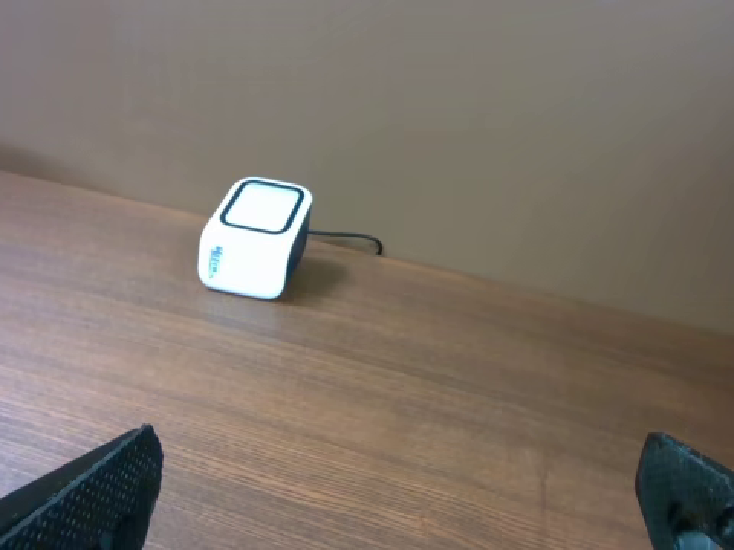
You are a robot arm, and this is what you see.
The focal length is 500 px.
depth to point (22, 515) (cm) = 6
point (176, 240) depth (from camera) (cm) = 60
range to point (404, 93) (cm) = 56
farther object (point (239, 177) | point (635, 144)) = point (239, 177)
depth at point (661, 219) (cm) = 54
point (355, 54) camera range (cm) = 55
